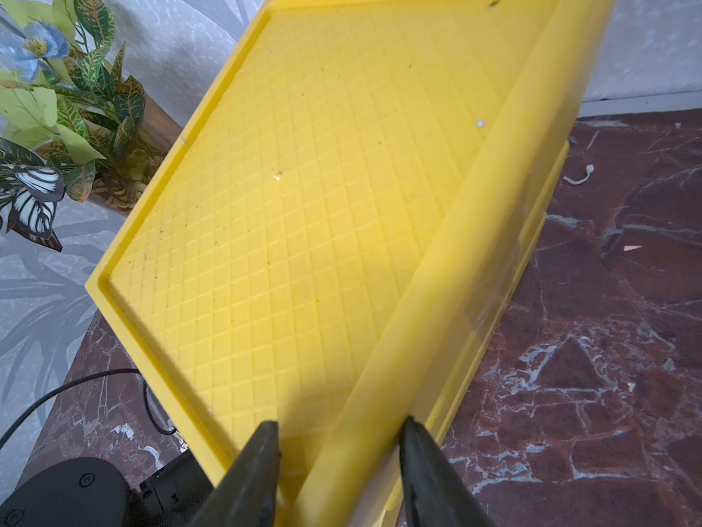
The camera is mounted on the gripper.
The spot at pixel (234, 126) appears at a camera distance of 164 millimetres.
The distance from the camera to the spot at pixel (244, 282) comes out to 124 millimetres.
From the lens, the spot at pixel (513, 148) is about 88 millimetres away.
The spot at pixel (128, 427) appears at a camera distance of 419 millimetres.
Straight-line distance, the spot at pixel (466, 434) to the spot at pixel (244, 282): 243 millimetres.
